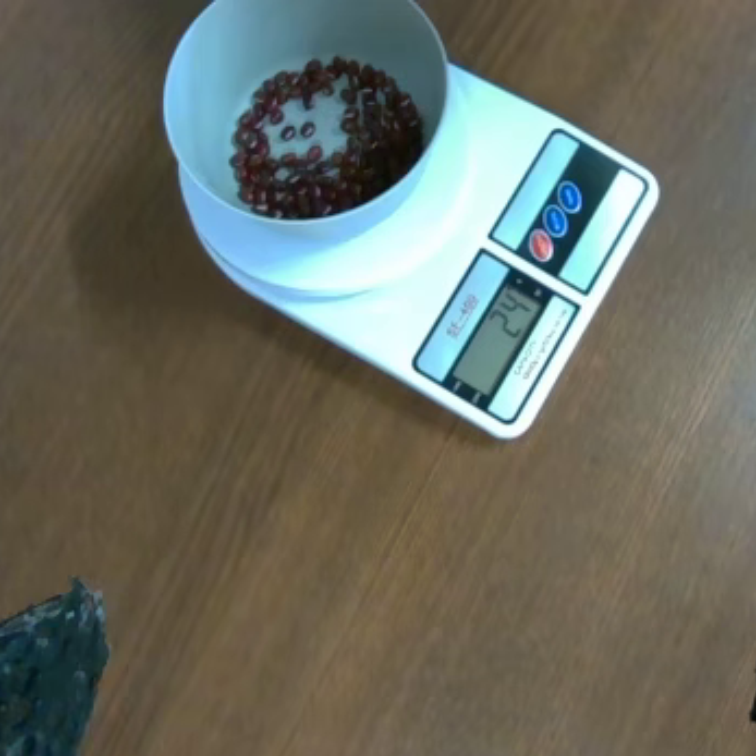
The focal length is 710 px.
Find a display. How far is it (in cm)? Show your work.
Location: (482, 362)
Edge pixels: (471, 384), (523, 294)
Span in the image = sqrt((523 - 471)^2 + (384 - 294)^2) = 104 px
True span ≈ 5.1 cm
Depth = focal length * true span / span in the image = 710 * 5.1 / 104 = 34.8 cm
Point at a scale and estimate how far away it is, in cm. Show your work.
Location: (508, 238)
Edge pixels: (331, 341), (483, 79)
Span in the image = sqrt((483 - 331)^2 + (341 - 79)^2) = 303 px
True span ≈ 15.4 cm
Depth = focal length * true span / span in the image = 710 * 15.4 / 303 = 36.1 cm
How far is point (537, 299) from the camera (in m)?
0.340
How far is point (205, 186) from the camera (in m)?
0.291
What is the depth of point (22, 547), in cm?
34.8
